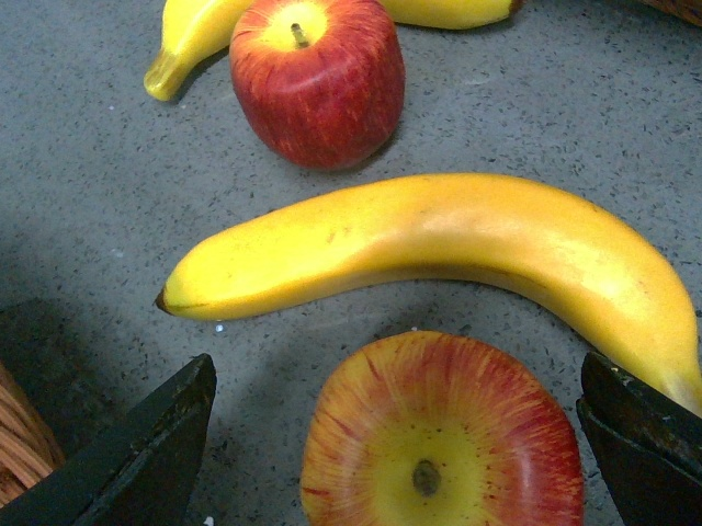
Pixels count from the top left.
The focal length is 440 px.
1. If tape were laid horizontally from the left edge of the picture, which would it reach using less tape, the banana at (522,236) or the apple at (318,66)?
the apple
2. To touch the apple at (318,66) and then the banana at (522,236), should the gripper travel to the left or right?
right
